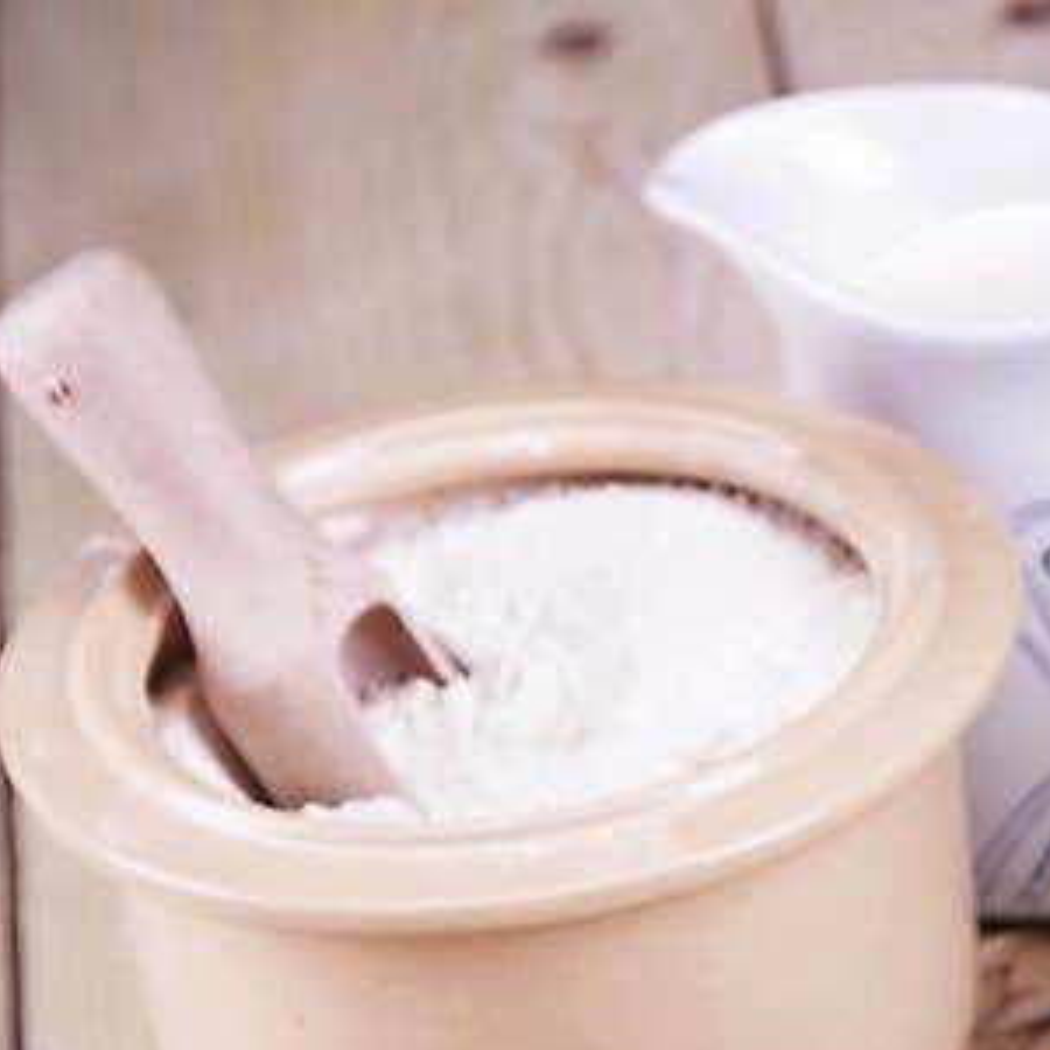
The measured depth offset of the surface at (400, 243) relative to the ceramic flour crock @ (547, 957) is 0.389 metres.
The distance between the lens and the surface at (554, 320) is 1.268 metres.
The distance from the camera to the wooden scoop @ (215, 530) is 0.920 metres.
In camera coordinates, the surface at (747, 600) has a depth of 0.958 metres.
